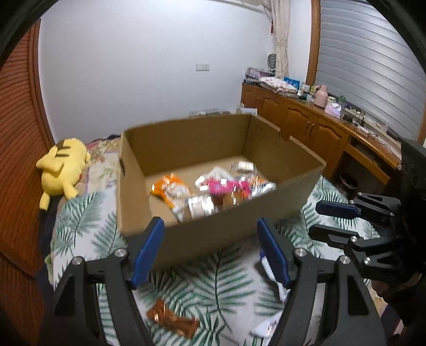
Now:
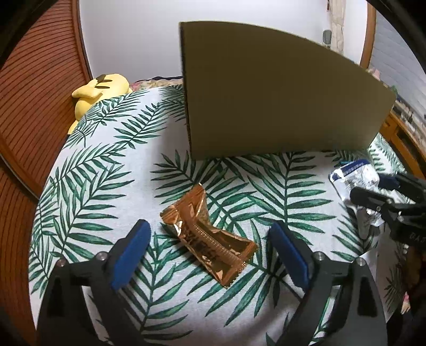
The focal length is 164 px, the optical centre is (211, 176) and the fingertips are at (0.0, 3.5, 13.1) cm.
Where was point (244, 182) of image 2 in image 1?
[188, 282]
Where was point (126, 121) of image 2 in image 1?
[97, 233]
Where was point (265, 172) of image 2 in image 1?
[201, 272]
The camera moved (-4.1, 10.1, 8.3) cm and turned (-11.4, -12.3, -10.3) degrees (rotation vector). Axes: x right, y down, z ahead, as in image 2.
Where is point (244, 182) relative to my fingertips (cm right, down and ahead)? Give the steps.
Same point in image 1: (188, 282)
Lens distortion: too large to triangulate
Depth ≈ 14.7 cm
Right of the camera = (x - centre x) * depth / focal length = (244 - 211) * 14.7 / 164 = 3.0 cm
Down from the camera = (y - centre y) * depth / focal length = (182 - 176) * 14.7 / 164 = 0.5 cm
Offset = (right, down, depth) - fingertips = (3.0, 0.5, 14.7) - (0.0, 3.5, 13.1) = (3.0, -3.0, 1.6) cm
Would the fingertips close on that exact spot? no
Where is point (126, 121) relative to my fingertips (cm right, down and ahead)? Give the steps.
Same point in image 1: (97, 233)
Lens distortion: too large to triangulate
Depth ≈ 21.0 cm
Right of the camera ≈ -12.6 cm
Down from the camera ≈ -8.2 cm
Offset = (right, down, depth) - fingertips = (-12.6, -8.2, 21.0) - (0.0, 3.5, 13.1) = (-12.6, -11.7, 7.9) cm
Would the fingertips close on that exact spot? no
